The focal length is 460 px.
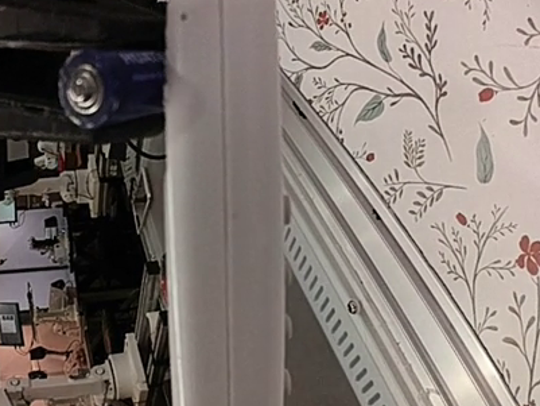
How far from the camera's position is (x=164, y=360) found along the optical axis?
852 millimetres

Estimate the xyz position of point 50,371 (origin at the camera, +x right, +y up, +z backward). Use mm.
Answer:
(-1772, -1397, -3300)

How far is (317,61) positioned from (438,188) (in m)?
0.156

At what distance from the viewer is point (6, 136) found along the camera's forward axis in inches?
2.65

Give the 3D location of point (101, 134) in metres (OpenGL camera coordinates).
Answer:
(-0.025, 0.010, -0.065)

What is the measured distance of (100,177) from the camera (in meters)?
1.332

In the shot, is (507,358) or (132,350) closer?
(507,358)

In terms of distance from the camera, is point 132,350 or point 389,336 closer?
point 389,336

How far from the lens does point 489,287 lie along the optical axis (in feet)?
0.757

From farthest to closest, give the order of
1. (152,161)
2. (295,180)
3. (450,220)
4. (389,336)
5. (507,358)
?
(152,161), (295,180), (389,336), (450,220), (507,358)

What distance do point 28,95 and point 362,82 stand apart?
10.93 inches

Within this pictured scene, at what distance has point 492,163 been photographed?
226 mm

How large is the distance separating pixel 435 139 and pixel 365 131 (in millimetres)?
64

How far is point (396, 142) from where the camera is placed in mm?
291

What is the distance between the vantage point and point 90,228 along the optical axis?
3.682 m

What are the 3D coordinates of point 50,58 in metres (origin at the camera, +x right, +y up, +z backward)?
(-0.036, 0.024, -0.067)

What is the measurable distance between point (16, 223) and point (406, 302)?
419.1 cm

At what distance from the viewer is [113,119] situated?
59 millimetres

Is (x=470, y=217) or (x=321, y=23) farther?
(x=321, y=23)

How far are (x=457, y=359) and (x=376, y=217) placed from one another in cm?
11.1

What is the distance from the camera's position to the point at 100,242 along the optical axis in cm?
365.5

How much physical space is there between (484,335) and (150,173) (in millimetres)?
730

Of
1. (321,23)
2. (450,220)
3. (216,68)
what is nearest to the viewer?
(216,68)
